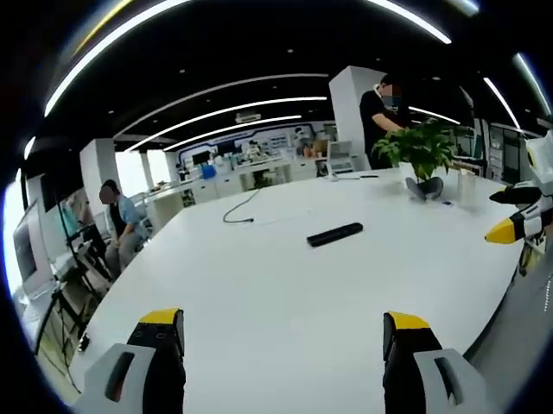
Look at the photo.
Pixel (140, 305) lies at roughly 275mm from the camera.
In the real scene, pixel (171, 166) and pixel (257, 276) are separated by 5788mm, point to point.
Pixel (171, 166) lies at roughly 4621mm from the camera.
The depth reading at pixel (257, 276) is 346mm.
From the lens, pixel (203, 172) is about 2982mm away.
